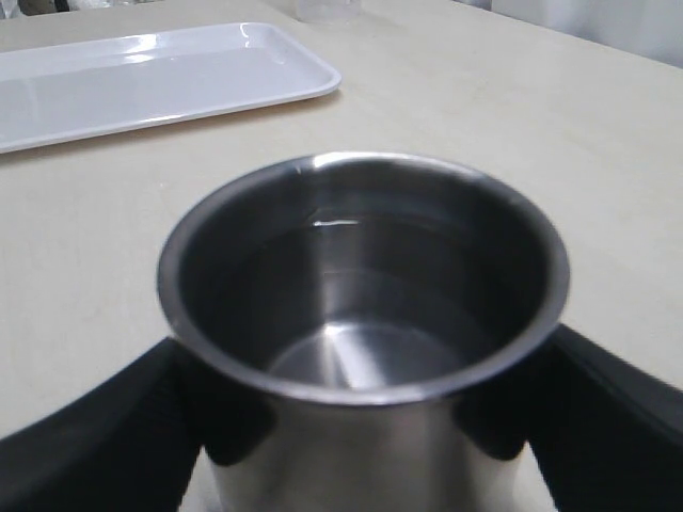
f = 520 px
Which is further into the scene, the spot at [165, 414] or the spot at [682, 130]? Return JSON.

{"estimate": "spot at [682, 130]"}

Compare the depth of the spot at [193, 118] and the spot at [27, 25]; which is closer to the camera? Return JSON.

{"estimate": "spot at [193, 118]"}

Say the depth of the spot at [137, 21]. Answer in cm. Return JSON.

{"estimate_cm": 56.4}

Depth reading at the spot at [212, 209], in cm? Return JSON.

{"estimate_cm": 11.7}

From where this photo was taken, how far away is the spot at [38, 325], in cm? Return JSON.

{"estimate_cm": 19.4}

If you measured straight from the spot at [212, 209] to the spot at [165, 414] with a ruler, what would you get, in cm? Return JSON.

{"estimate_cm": 4.4}

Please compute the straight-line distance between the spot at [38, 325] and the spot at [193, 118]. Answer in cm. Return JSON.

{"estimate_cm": 17.6}

